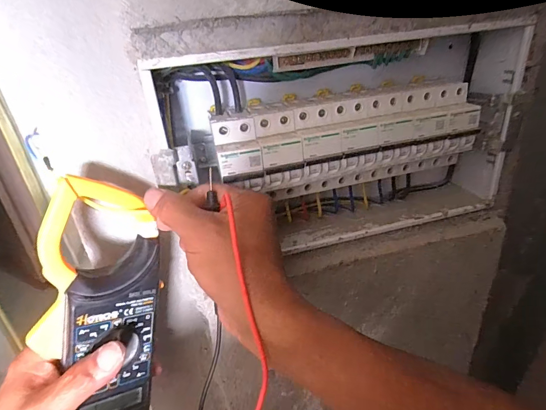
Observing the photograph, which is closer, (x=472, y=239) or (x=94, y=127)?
(x=94, y=127)

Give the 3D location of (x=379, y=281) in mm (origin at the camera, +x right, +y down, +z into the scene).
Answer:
(116, 83, 376)

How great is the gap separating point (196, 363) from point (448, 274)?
314mm

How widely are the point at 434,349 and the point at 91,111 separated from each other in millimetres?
471

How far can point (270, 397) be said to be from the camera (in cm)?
42.0

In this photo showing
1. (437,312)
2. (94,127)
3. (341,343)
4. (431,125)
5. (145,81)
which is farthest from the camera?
(437,312)

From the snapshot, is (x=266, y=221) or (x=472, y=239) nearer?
(x=266, y=221)

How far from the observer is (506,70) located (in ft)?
1.12

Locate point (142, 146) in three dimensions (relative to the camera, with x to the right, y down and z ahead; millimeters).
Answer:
(-110, -50, 295)

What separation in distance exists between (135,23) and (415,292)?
376 millimetres

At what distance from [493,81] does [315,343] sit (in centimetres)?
33.0

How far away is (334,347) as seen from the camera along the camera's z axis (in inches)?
8.65

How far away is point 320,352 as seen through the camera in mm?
221

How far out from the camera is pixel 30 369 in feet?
0.88

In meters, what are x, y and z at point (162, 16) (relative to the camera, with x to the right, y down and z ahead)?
(-0.071, -0.121, 0.223)

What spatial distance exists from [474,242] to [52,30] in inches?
17.33

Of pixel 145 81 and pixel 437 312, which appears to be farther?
pixel 437 312

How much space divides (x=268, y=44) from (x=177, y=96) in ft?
0.36

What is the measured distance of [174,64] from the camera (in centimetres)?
24.6

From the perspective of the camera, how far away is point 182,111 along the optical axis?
0.33m

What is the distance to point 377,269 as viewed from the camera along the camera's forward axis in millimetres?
368

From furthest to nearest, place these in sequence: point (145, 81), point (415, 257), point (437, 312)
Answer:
1. point (437, 312)
2. point (415, 257)
3. point (145, 81)

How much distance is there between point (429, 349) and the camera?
444 mm
